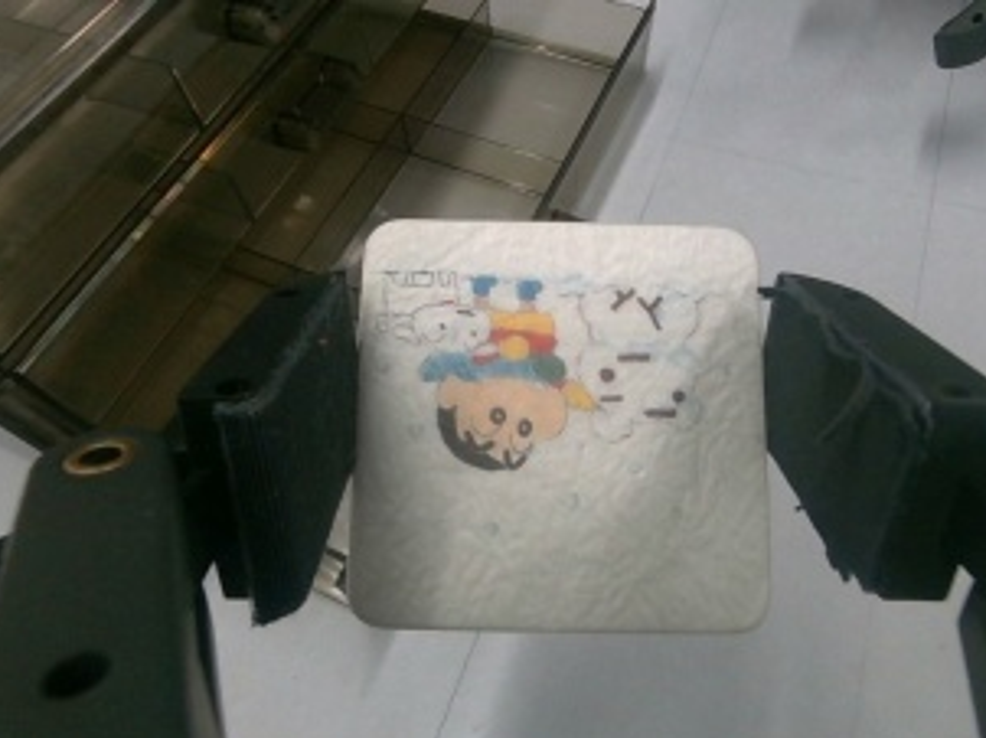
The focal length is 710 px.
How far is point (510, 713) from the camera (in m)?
0.173
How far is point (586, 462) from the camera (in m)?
0.085
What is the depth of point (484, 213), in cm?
24.9
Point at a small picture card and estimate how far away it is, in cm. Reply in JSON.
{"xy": [563, 468], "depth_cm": 8.4}
